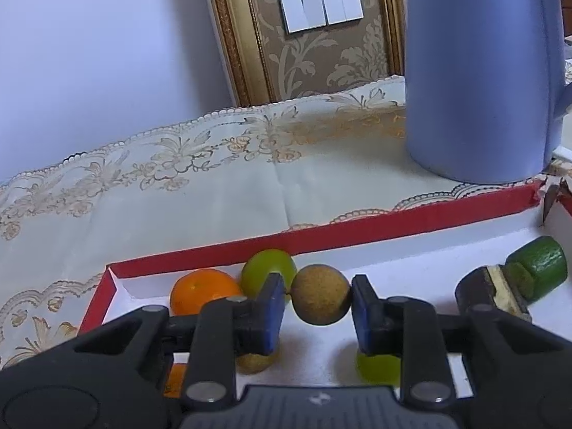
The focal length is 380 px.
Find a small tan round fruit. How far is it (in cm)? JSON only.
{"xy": [320, 291], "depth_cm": 13.5}
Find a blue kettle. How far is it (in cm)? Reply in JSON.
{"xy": [488, 96], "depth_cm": 26.5}
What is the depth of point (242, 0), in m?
0.659
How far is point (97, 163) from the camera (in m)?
0.475
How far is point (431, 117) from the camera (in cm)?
30.8
